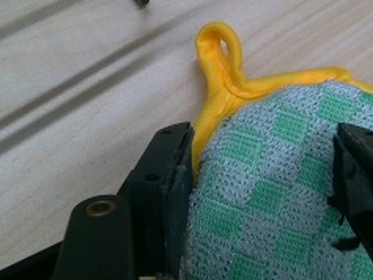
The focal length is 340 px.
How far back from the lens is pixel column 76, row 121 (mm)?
128 mm.
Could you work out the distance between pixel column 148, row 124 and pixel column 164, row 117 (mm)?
6 mm.
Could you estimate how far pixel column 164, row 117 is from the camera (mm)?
130 mm.
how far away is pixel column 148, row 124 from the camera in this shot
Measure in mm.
129 mm.
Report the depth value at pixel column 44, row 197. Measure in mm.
122 mm.
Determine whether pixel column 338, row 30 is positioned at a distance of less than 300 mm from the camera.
Yes.
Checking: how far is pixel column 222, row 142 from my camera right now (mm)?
102 mm.
